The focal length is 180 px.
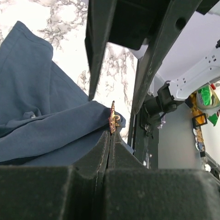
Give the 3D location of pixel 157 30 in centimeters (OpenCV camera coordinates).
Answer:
(3.9, -6.5, 14.5)

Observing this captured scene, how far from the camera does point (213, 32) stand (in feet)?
2.254

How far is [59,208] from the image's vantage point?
33mm

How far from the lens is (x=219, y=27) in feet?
2.185

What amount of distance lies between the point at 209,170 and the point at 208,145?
5.417ft

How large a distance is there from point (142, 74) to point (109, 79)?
1.466ft

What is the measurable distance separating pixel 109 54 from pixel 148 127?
0.986 ft

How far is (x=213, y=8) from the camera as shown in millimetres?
250

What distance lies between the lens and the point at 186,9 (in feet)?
0.431

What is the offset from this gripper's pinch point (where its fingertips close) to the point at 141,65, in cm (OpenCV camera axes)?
(2.8, -6.3, 2.1)

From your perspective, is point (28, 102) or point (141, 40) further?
point (28, 102)

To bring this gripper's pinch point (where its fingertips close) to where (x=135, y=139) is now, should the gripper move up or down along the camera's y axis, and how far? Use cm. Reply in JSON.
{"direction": "down", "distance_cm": 7.5}

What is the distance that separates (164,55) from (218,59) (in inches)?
14.09

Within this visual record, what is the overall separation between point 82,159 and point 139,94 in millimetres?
86

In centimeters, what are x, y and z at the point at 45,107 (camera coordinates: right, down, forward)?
(-13.0, -0.5, 37.1)

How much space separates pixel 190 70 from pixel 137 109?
416mm

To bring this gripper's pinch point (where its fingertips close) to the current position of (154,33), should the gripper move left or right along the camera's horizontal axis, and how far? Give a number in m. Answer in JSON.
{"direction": "right", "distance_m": 0.037}

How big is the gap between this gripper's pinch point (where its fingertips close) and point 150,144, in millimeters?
500

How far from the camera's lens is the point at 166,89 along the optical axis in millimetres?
601

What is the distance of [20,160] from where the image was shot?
0.257 meters

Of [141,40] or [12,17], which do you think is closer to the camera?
[141,40]

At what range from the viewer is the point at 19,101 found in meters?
0.349

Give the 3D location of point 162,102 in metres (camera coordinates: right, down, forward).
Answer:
(0.182, -0.028, 0.608)

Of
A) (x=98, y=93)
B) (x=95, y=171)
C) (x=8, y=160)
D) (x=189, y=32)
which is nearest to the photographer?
(x=95, y=171)

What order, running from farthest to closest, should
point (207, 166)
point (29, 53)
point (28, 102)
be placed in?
point (207, 166), point (29, 53), point (28, 102)

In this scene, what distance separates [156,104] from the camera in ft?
2.101

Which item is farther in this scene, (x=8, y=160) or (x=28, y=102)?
(x=28, y=102)
